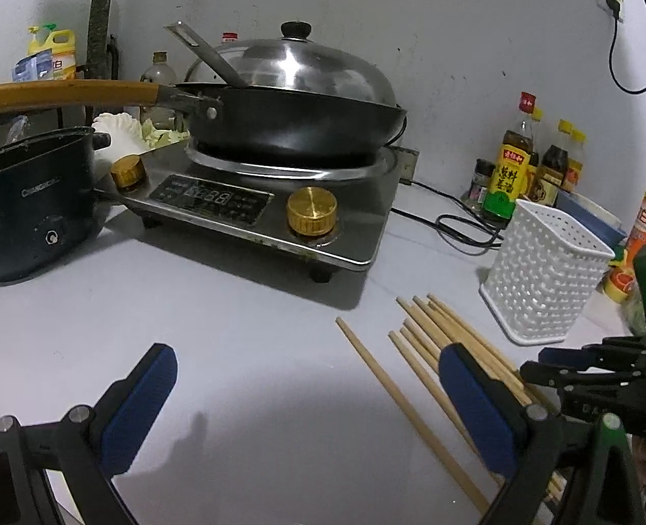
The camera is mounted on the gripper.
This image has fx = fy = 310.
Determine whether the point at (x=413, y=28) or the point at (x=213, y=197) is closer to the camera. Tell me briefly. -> The point at (x=213, y=197), I think.
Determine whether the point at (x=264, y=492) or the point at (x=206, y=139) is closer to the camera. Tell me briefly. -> The point at (x=264, y=492), I think.
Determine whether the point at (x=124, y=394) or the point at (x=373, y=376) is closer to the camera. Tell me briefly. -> The point at (x=124, y=394), I think.
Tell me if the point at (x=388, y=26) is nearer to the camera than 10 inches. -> no
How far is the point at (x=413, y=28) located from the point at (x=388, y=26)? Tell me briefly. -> Best guess: 2.1 inches.
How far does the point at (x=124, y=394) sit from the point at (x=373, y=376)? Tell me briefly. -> 7.3 inches or so.
